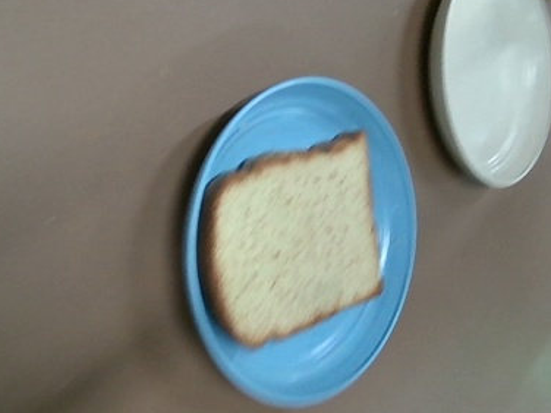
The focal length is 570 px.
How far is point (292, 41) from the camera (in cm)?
35.5
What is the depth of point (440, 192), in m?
0.472
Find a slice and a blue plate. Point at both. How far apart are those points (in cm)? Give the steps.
Slice: pixel (289, 249), depth ≈ 32.9 cm
Blue plate: pixel (298, 371), depth ≈ 35.5 cm
Difference across the image ≈ 7.8 cm
Depth difference = 35.5 − 32.9 = 2.6 cm
Distance = √(difference across the image² + depth difference²) = √(7.8² + 2.6²) = 8.2 cm
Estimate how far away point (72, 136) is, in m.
0.269
